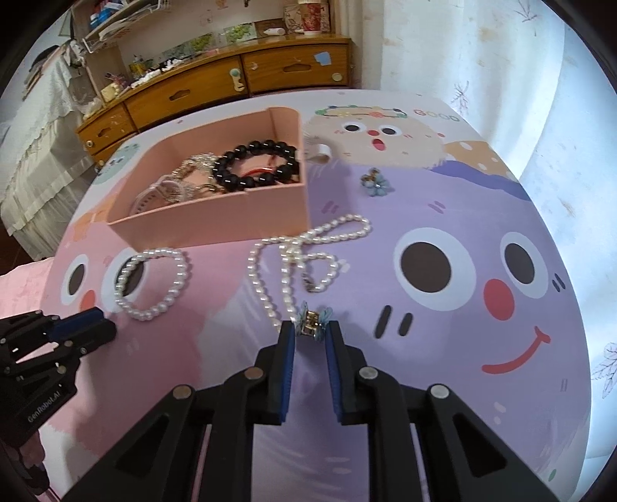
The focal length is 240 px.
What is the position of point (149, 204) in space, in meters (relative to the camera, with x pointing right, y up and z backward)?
(-0.157, 0.061, -0.187)

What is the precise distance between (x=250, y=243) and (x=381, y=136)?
19.6 centimetres

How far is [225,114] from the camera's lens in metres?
0.309

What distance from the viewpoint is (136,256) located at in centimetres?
17.0

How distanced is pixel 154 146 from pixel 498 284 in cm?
35.6

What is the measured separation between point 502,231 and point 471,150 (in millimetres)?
136

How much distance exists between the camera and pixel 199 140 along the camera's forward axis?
213mm

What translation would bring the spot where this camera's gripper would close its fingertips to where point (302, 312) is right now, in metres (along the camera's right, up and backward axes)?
(-0.005, 0.009, -0.007)

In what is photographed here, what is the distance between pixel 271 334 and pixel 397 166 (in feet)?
0.623

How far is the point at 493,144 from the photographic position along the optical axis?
22.9cm

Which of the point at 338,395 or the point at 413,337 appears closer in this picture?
the point at 338,395

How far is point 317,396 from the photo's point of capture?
0.118 metres

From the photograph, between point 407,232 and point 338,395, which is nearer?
point 338,395

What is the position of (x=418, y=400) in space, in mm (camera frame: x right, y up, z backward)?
(37, -45, -64)

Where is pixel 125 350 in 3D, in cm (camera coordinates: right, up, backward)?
(-14.5, -6.6, -13.5)

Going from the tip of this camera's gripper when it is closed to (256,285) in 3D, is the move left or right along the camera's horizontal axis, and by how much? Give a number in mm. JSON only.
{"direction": "left", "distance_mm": 36}

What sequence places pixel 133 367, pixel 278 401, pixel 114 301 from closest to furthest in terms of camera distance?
pixel 278 401
pixel 133 367
pixel 114 301

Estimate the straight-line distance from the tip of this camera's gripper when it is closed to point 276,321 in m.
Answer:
0.024

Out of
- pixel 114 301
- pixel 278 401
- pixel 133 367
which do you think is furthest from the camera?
pixel 114 301

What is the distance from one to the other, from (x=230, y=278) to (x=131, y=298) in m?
0.097

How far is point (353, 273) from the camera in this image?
6.05 inches

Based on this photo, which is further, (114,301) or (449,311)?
(114,301)

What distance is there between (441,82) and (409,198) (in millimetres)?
353

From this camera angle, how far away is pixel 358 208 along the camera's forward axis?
181mm

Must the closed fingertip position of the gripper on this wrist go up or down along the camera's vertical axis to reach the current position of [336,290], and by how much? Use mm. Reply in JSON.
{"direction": "up", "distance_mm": 21}

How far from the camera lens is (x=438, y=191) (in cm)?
18.7

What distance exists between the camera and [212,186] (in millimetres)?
202
